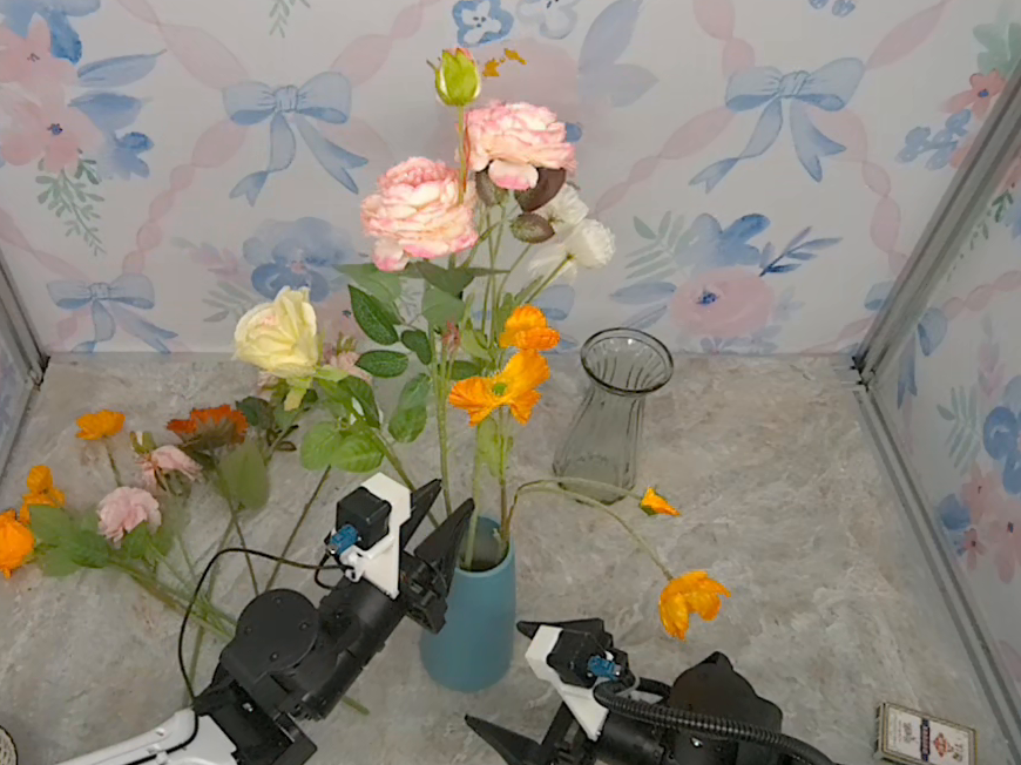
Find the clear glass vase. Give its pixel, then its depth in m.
(597, 454), 1.114 m
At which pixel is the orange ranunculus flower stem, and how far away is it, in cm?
(40, 528), 101.0 cm
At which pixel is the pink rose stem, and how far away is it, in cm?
(117, 512), 99.6 cm
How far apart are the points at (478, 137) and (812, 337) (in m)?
0.91
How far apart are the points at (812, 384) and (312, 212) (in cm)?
72.0
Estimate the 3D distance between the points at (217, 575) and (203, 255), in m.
0.42
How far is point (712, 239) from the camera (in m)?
1.12
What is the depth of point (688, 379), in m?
1.22
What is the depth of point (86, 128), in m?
1.00
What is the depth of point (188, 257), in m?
1.14
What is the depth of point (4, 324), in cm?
118.5
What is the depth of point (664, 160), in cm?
103.8
